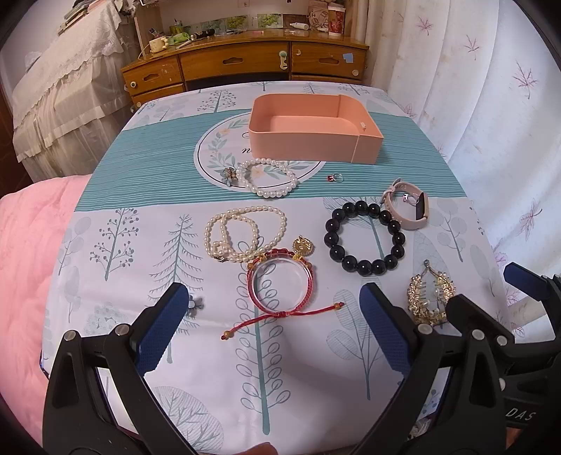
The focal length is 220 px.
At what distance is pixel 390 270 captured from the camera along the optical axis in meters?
0.195

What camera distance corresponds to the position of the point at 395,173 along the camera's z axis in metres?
0.274

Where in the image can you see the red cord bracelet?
(281, 284)

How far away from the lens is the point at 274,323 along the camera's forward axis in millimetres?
173

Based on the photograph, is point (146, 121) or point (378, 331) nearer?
point (378, 331)

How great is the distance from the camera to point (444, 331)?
15.1 cm

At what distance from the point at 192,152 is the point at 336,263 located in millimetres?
262

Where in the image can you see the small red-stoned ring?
(334, 178)

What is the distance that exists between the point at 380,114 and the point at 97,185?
56.7 centimetres

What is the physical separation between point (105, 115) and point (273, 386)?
1.307m

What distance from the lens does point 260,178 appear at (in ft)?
0.883

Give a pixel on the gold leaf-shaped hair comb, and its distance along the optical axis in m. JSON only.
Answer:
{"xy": [430, 296], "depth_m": 0.174}

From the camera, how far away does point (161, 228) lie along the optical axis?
231mm

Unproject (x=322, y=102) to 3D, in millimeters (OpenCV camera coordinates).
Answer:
(82, -204, 328)

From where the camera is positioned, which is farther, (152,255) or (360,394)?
(152,255)

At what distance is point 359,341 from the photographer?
16.0 centimetres

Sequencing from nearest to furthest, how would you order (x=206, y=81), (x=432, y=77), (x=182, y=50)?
(x=432, y=77) → (x=182, y=50) → (x=206, y=81)

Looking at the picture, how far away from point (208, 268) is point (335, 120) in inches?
12.51

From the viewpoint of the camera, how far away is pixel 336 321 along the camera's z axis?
17.2cm

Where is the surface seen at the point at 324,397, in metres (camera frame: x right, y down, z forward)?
(0.042, 0.151, 0.133)
